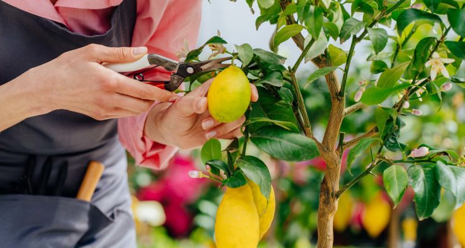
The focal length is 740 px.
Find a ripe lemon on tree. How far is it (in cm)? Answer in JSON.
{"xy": [229, 95], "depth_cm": 81.3}
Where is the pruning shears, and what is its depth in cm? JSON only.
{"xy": [167, 66], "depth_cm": 90.8}
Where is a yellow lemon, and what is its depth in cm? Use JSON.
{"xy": [263, 208], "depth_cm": 87.8}
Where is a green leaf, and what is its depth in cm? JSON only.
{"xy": [284, 144], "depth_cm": 81.2}
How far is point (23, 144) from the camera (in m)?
1.090
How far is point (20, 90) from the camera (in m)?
0.916
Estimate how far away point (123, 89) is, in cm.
89.2
